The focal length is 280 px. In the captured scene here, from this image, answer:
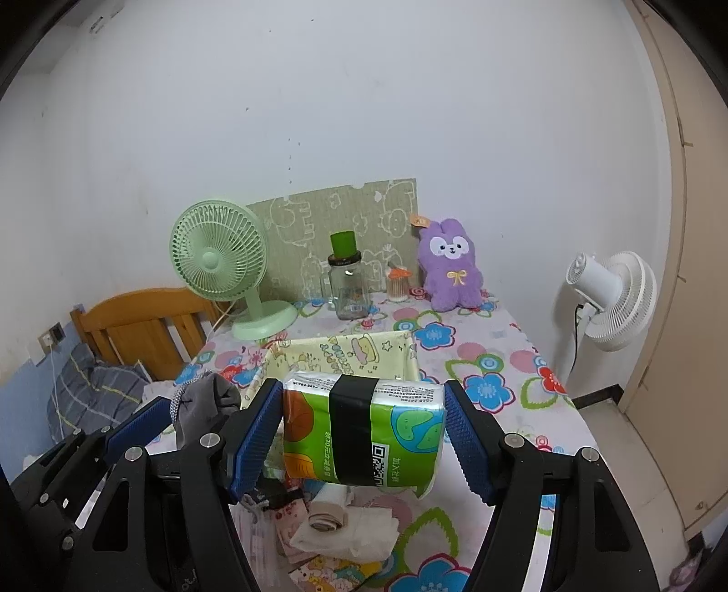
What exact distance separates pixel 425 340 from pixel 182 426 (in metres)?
0.447

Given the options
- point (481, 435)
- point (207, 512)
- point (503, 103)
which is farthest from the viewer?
point (503, 103)

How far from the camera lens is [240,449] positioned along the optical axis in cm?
7.0

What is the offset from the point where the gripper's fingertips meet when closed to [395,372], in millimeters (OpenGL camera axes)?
(47, -49, -261)

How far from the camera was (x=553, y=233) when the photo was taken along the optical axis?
0.645 metres

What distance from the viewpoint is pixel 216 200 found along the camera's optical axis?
1.424 ft

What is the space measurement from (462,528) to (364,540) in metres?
0.107

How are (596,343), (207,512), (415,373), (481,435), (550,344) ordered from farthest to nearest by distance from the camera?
(550,344) > (596,343) > (415,373) > (481,435) > (207,512)

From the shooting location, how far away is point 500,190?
60.8cm

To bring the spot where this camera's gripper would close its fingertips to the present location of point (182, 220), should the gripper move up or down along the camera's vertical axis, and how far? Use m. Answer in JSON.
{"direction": "up", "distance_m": 0.214}

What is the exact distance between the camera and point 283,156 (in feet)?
1.936

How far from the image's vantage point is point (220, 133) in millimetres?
549

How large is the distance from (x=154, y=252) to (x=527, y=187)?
1109mm

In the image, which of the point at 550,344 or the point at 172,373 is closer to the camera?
the point at 550,344

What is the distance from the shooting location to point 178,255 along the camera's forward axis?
0.473m

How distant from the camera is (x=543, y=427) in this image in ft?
0.945

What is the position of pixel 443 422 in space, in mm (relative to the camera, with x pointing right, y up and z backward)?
(30, -40, -94)

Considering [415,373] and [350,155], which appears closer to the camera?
[415,373]

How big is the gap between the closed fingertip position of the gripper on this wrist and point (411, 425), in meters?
0.038

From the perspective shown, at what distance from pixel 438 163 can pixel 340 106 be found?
0.900 feet

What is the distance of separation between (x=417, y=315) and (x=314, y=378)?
1.631 ft

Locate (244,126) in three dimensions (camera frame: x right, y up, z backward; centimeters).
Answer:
(-29.6, 46.5, -54.6)

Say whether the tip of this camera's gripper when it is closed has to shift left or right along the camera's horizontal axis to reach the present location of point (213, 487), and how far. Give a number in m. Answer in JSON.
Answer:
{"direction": "left", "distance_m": 0.038}

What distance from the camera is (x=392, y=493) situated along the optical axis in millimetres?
260

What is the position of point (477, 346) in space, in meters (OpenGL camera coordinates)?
(0.206, -0.062, -0.466)

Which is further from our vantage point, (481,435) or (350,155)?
(350,155)

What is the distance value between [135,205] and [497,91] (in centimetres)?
108.6
